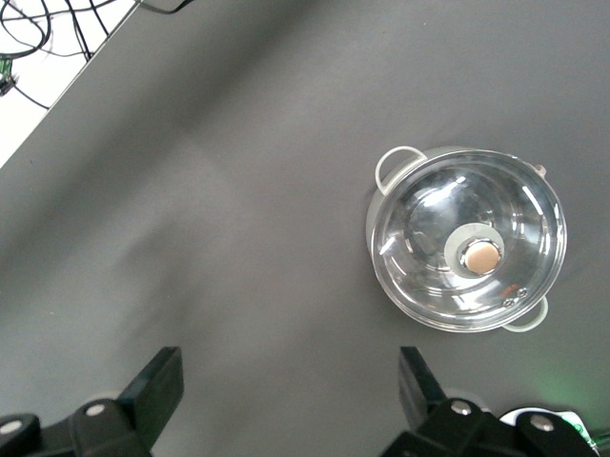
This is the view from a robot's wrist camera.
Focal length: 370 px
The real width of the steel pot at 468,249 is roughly 241 millimeters.
